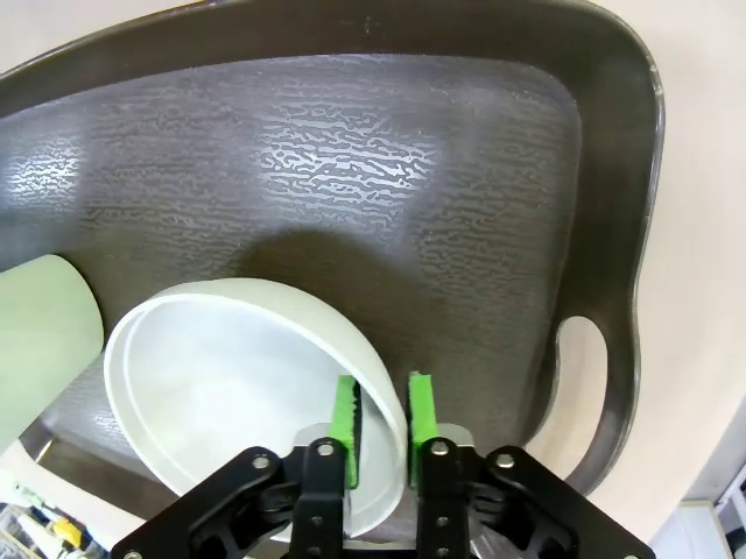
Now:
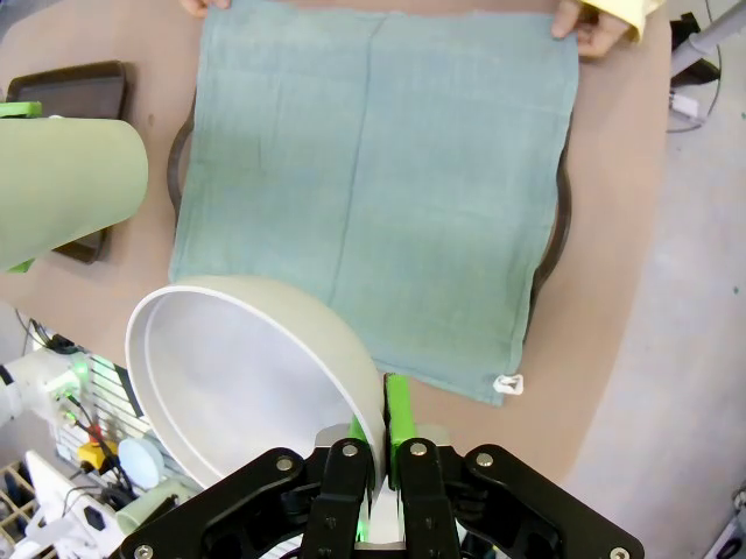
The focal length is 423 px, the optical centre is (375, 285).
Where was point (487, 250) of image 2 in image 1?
hidden
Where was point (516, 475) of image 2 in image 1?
on the gripper
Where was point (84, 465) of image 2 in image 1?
[64, 544]
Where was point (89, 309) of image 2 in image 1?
out of view
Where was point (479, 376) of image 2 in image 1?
out of view
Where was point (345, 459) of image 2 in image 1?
on the gripper
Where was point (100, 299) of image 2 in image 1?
out of view
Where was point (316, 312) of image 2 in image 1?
moved
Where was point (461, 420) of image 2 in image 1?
out of view
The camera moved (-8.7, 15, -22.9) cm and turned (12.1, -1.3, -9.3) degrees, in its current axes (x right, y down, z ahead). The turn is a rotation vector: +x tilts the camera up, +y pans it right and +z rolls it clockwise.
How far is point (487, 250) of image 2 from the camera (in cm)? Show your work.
Match in image 1: hidden, so can't triangulate
Depth ≈ 39.1 cm
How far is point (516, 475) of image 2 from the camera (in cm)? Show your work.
Match in image 1: it moves with the camera, so can't triangulate
Depth ≈ 9.4 cm
